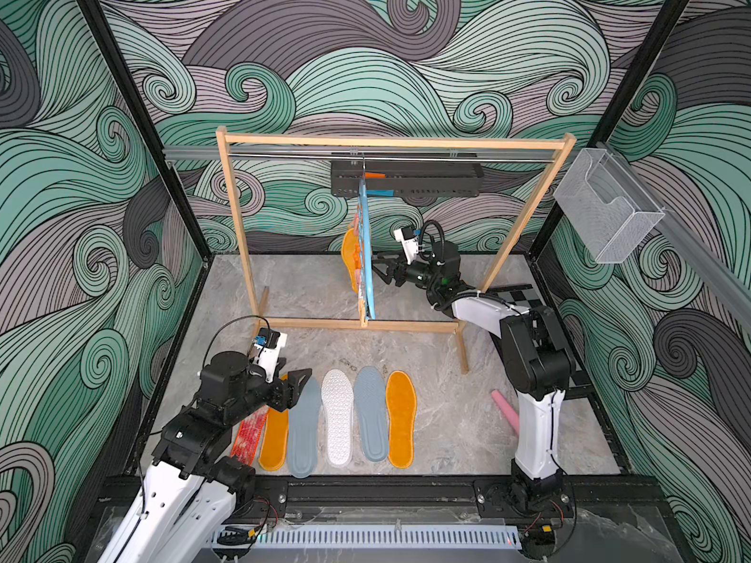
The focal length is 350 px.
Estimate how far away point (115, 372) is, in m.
0.812
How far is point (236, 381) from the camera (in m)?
0.535
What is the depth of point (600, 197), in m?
0.806
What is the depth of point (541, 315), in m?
0.577
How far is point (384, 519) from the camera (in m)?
0.730
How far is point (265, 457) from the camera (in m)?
0.811
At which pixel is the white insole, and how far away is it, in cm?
(337, 395), 89.7 cm
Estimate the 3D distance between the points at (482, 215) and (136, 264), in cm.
104.2
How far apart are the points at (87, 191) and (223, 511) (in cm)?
69.1
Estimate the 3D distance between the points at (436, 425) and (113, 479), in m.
0.765
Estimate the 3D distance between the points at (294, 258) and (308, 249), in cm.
7.8
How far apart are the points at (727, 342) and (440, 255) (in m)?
0.536
